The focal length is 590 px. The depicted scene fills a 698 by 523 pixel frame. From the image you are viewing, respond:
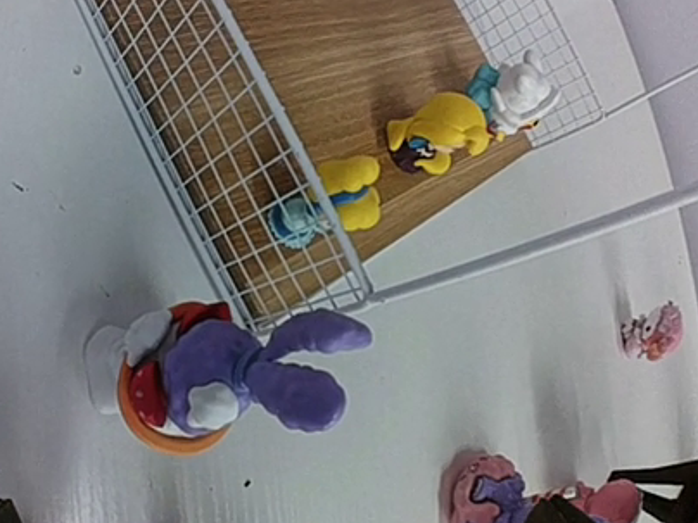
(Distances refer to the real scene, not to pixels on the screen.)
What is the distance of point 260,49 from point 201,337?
0.571 ft

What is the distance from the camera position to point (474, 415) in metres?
0.34

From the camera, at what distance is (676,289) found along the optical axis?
2.127 ft

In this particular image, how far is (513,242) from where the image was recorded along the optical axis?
0.41m

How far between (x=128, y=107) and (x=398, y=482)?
22.7cm

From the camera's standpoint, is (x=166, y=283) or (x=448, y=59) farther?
(x=448, y=59)

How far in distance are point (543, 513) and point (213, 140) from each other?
20.9 cm

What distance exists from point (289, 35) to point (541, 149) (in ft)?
0.88

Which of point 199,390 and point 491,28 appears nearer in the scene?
point 199,390

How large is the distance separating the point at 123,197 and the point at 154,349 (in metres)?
0.09

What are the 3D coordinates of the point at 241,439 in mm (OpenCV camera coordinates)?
(-45, 76, 241)

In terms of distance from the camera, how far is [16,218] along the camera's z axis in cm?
19.9

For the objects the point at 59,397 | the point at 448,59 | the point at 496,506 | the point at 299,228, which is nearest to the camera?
the point at 59,397

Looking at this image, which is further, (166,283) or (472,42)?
(472,42)

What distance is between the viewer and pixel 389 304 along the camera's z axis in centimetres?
31.7

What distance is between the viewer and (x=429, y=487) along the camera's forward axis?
0.31 m

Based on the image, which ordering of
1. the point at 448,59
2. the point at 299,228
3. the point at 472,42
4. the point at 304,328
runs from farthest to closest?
the point at 472,42 → the point at 448,59 → the point at 299,228 → the point at 304,328

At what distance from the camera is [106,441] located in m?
0.20

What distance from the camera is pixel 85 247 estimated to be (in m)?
0.22

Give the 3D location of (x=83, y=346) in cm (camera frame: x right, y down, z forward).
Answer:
(-10.0, 3.3, 20.7)

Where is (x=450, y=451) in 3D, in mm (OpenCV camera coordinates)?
(59, 108, 323)

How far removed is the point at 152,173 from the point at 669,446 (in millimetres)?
577

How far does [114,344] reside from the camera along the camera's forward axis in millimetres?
209
